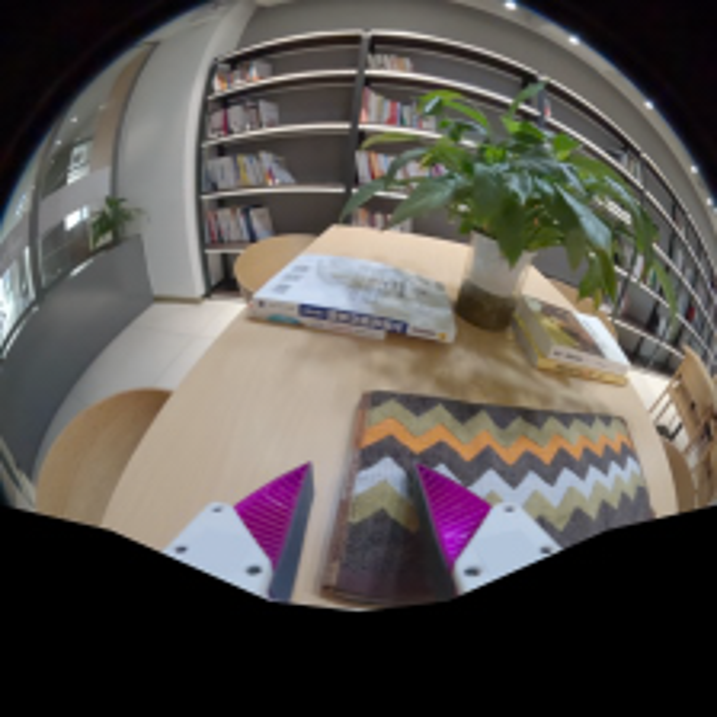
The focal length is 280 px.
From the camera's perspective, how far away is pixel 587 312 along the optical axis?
0.640m

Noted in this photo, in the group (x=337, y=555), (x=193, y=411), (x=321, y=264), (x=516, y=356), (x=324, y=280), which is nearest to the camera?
(x=337, y=555)

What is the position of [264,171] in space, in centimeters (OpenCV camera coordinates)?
(-61.0, -119.5, 142.4)

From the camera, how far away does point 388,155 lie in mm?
1410

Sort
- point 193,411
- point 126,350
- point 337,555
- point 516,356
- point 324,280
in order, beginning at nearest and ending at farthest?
point 337,555 → point 193,411 → point 516,356 → point 324,280 → point 126,350

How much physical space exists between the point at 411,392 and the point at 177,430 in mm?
229

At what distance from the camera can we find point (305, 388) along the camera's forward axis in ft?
0.879

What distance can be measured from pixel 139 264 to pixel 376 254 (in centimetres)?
213.1

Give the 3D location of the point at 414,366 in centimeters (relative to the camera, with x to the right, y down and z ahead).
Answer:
(6.1, 1.0, 30.6)

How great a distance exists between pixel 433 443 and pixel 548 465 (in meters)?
0.113

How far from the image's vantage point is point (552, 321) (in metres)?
0.350

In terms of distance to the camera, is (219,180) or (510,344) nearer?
(510,344)

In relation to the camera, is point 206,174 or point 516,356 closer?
point 516,356

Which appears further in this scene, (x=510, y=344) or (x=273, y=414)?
(x=510, y=344)

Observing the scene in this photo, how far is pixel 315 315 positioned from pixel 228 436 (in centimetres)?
18.1

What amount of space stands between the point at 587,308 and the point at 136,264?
2731 millimetres

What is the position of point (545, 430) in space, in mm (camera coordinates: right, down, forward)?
(182, 71, 222)

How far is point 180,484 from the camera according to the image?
0.558 ft

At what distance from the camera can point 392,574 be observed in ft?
0.418

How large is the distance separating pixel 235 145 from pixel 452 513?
2294mm

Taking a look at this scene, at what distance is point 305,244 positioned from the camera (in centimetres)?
80.0

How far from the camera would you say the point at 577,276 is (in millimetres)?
1690

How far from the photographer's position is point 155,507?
148 millimetres
